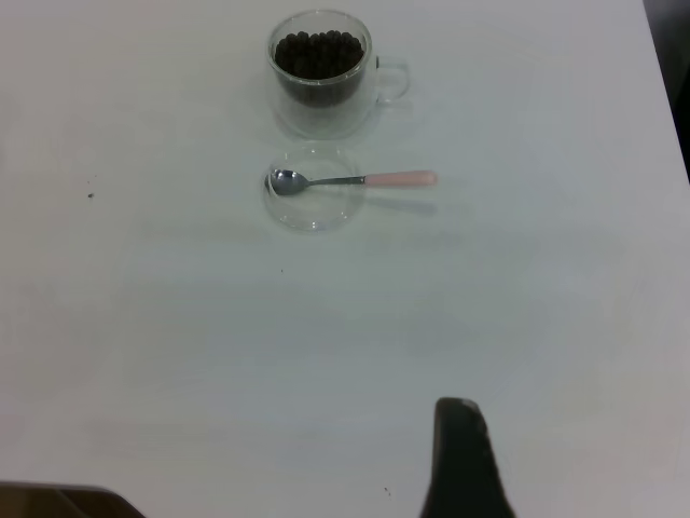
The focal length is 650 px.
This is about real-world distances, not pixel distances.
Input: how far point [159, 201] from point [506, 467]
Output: Roughly 349 mm.
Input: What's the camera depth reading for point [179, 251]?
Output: Looks like 539 mm.
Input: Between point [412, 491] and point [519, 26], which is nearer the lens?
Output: point [412, 491]
